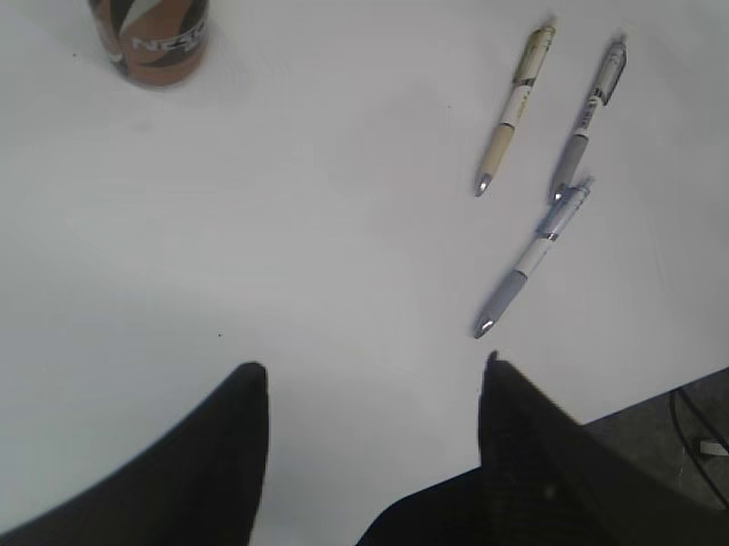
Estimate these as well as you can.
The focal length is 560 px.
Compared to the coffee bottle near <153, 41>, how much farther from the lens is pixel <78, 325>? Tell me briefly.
by 1.7 in
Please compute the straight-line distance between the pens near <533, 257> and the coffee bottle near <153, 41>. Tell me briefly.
Roughly 10.9 in.
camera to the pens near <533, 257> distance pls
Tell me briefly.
15.8 in.
